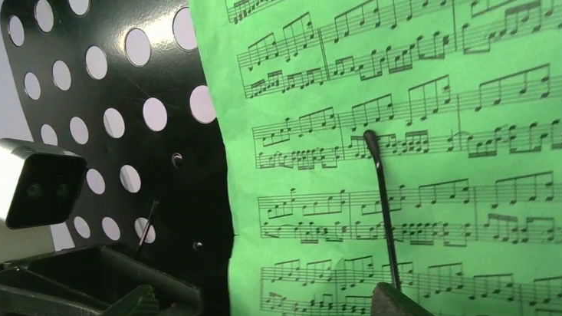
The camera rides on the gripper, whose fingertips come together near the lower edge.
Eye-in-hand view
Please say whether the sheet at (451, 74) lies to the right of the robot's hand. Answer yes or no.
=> Yes.
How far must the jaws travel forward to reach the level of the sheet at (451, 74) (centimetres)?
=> ~6.3 cm.
